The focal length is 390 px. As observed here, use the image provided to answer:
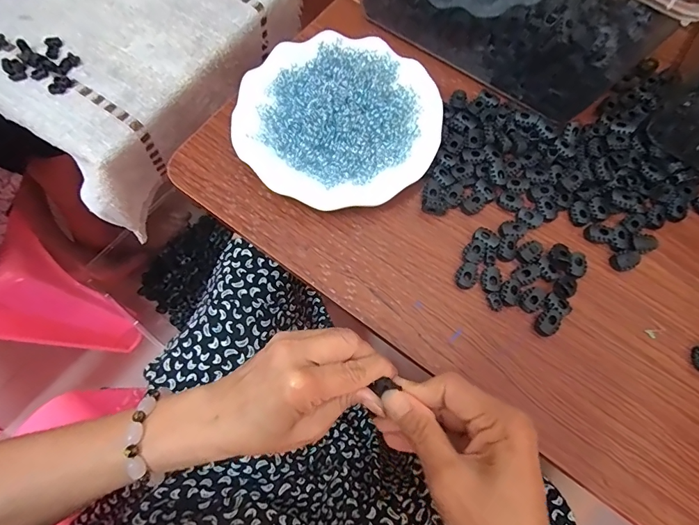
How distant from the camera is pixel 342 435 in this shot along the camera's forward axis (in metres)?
0.505

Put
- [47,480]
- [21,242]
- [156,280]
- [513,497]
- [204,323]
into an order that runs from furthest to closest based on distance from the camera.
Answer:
[156,280]
[21,242]
[204,323]
[47,480]
[513,497]

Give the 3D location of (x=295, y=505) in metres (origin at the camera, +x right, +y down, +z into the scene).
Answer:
(-0.057, 0.256, 0.415)

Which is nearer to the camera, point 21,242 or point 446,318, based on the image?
point 446,318

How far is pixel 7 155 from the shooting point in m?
0.531

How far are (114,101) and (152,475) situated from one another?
0.365m

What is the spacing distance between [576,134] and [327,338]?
30.5 cm

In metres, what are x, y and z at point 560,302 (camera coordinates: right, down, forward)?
(0.175, 0.033, 0.326)

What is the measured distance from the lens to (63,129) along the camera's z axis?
1.304ft

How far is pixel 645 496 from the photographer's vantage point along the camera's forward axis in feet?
0.962

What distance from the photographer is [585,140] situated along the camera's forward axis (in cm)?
36.8

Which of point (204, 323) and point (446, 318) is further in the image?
point (204, 323)

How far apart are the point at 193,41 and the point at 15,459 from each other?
42.1cm

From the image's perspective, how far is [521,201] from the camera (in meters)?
0.354

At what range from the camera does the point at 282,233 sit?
0.350 m

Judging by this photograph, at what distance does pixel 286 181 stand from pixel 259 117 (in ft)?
0.233

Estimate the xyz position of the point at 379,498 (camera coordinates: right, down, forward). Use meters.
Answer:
(0.032, 0.255, 0.425)

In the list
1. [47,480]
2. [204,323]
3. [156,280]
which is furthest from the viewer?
[156,280]

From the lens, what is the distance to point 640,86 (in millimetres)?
397

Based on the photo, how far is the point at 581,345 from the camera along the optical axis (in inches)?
12.72

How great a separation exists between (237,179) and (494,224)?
0.785 ft

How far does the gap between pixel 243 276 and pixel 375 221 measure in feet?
0.561

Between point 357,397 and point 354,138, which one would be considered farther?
point 354,138
